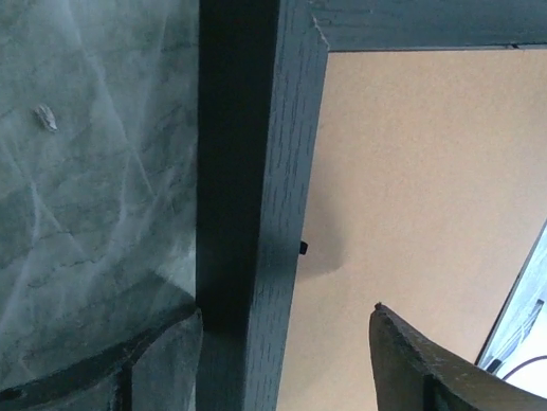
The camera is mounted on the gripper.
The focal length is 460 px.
On which side, left or right, of the fingers is the board @ [445, 159]?
Answer:
right
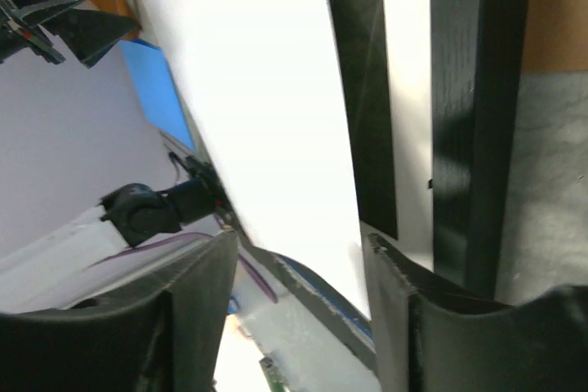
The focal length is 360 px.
On which side, left or right, of the fingers is the frame rail @ [472, 122]?
Answer:
right
